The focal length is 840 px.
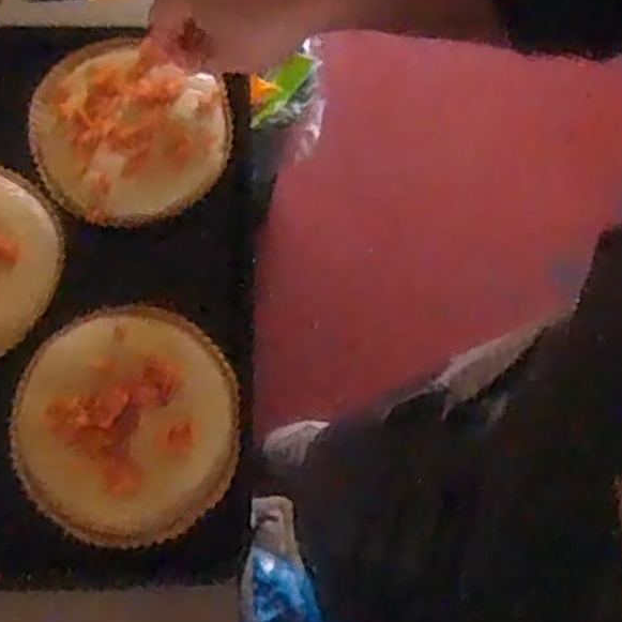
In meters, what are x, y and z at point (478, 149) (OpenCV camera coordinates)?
(0.273, -0.266, 1.379)

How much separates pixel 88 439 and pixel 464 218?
1.023 meters

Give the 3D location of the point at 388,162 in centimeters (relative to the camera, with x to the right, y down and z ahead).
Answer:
(12.8, -24.9, 139.3)

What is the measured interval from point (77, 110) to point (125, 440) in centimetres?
24.8

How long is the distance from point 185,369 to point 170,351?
17 mm

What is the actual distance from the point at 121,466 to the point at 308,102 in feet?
2.396

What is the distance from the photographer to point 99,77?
2.024ft

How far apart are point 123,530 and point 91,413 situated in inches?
3.01

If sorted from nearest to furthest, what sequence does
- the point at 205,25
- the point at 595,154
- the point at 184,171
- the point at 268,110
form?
the point at 205,25 → the point at 184,171 → the point at 268,110 → the point at 595,154

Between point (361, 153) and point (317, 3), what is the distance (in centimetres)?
88.4

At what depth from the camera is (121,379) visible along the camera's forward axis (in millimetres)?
566

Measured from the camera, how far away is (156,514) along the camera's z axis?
0.543m

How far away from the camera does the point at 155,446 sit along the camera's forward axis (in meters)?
0.552

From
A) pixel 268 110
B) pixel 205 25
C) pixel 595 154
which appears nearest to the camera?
pixel 205 25

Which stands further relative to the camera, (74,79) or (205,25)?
(74,79)

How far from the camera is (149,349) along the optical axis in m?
0.573

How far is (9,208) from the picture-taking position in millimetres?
587

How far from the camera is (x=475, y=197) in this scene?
4.727ft

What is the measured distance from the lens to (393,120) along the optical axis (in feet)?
4.450

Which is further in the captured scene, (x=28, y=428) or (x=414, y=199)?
(x=414, y=199)

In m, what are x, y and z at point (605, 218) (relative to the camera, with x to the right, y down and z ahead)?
(0.479, -0.154, 1.408)

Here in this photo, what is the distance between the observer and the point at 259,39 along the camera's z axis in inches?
20.68

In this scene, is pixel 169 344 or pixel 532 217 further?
pixel 532 217
